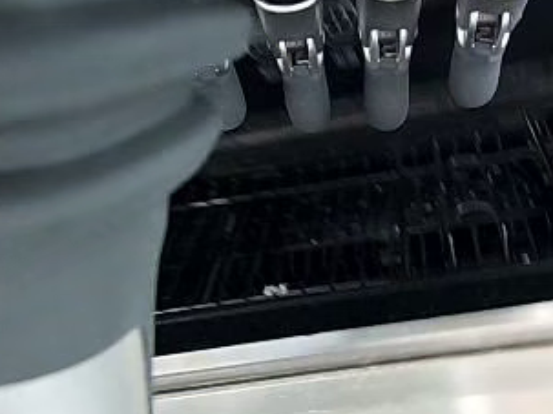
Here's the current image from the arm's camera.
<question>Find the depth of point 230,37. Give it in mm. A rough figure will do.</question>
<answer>67</answer>
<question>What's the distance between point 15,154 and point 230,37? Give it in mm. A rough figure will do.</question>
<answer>26</answer>
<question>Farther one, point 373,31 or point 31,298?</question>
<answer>point 373,31</answer>
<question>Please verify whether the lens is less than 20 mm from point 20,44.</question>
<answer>no</answer>
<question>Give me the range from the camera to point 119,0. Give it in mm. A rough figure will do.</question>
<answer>53</answer>
